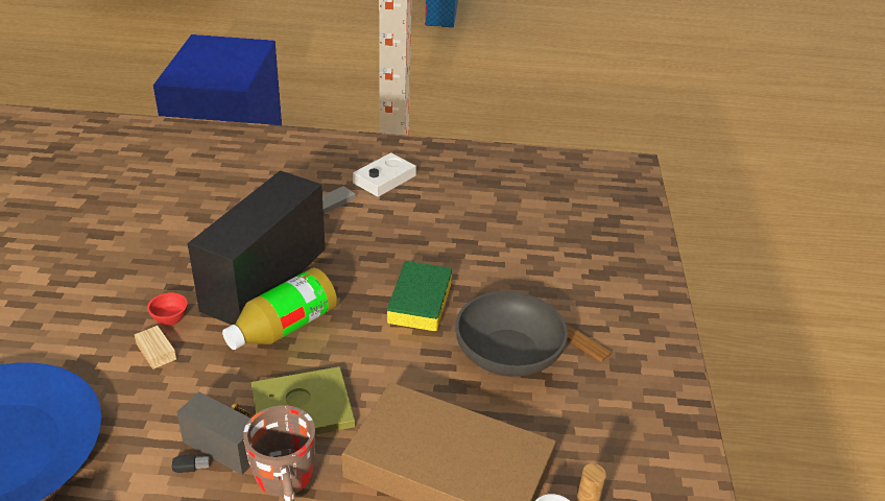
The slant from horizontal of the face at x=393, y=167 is 6°.
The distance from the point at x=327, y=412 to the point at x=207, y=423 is 6 inches.
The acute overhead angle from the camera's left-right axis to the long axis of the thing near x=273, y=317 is 45°.
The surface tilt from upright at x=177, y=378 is 90°.
